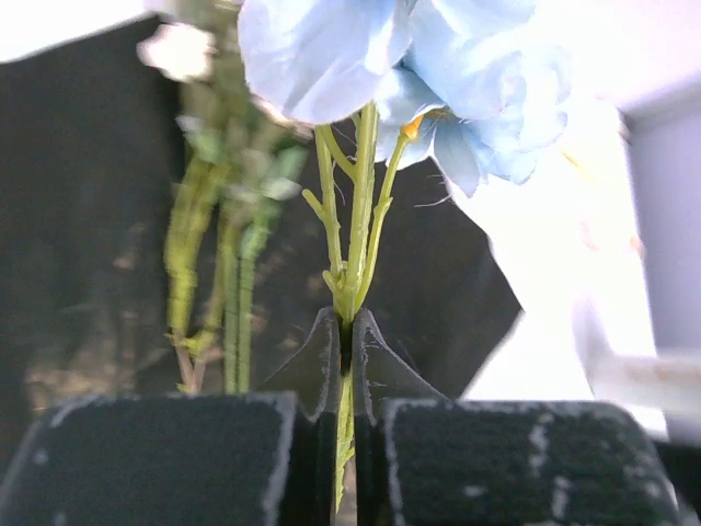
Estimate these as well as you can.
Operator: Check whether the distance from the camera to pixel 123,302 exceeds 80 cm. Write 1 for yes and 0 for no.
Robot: 0
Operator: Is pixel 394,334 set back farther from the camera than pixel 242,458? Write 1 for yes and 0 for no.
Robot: 1
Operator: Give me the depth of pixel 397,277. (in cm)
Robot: 47.2
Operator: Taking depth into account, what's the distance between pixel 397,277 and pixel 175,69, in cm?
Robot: 29.1
